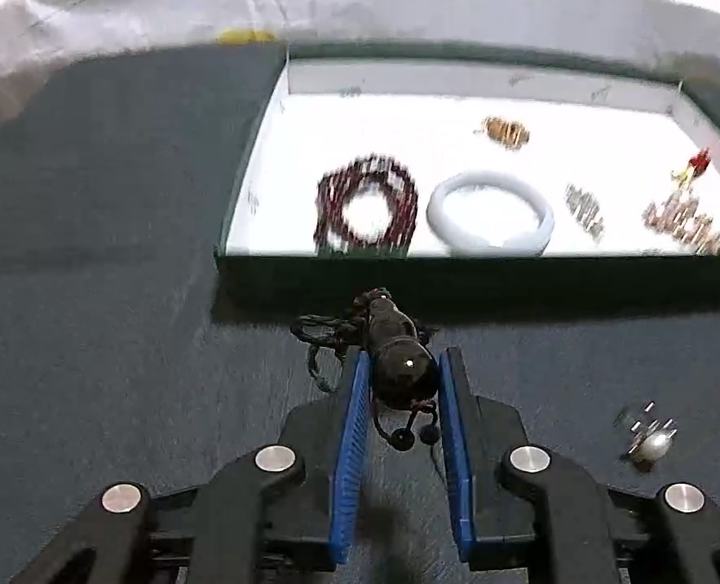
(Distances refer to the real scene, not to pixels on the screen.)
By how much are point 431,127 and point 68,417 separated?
279mm

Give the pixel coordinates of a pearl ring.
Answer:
(647, 437)

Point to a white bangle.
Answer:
(491, 224)

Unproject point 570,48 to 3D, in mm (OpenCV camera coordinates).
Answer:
(236, -273, 484)

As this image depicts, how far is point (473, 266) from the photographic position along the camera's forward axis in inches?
7.89

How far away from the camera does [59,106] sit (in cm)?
36.9

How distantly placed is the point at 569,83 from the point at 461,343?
0.839ft

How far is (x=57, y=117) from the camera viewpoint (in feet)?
1.15

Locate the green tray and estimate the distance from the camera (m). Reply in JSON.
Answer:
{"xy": [511, 278], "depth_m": 0.207}

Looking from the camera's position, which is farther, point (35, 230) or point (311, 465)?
point (35, 230)

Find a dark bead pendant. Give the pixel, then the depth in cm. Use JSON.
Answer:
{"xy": [399, 362], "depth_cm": 12.0}

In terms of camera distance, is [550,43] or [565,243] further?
[550,43]

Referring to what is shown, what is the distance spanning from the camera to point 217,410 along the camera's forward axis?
7.52 inches

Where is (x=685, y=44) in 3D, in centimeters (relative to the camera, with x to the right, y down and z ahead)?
(39.3, -29.5, 46.1)

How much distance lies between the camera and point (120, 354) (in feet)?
0.68

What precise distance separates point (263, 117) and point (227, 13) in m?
0.31

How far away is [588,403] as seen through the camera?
0.622 ft

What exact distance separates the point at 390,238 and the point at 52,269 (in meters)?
0.18

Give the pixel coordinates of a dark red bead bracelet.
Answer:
(364, 209)

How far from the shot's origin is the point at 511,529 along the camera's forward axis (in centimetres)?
6.5

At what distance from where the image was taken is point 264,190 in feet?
0.92
